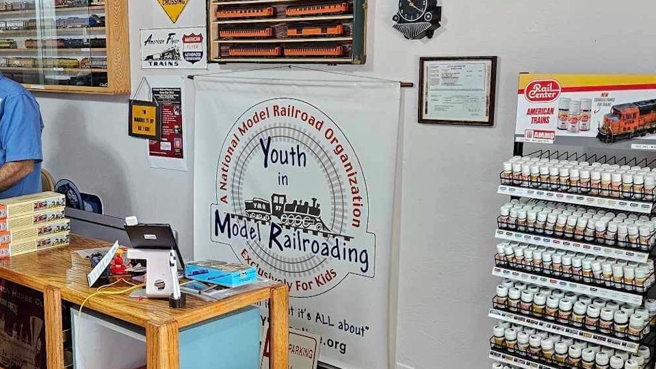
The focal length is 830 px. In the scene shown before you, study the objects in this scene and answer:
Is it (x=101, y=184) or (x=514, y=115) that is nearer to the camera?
(x=514, y=115)

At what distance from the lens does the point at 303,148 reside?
3.66 m

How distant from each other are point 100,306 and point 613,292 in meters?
1.47

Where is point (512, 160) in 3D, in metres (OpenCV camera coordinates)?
(0.56, -0.07, 2.71)

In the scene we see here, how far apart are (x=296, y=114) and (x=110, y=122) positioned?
135 cm

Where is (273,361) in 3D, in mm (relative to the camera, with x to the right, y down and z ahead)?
(-162, 532, 2495)

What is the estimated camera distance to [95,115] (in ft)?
15.1

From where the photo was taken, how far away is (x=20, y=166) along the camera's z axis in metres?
3.36

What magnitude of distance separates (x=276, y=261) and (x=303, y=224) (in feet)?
0.81

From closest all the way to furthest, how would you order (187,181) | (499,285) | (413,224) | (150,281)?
(150,281) → (499,285) → (413,224) → (187,181)

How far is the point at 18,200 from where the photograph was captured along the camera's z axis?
279cm

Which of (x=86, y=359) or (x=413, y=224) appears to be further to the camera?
(x=413, y=224)

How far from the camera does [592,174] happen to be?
8.37 ft

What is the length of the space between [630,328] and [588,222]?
325mm

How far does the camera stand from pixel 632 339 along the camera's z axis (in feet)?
8.33

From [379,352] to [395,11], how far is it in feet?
4.52

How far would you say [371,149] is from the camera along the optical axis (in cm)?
344

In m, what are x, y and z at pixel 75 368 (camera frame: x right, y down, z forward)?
(-0.76, 0.56, 2.42)

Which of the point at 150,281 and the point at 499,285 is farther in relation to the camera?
the point at 499,285

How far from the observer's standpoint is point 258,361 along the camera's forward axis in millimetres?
2517

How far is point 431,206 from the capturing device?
332 cm

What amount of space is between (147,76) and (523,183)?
7.51ft

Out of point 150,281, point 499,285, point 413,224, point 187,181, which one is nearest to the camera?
point 150,281
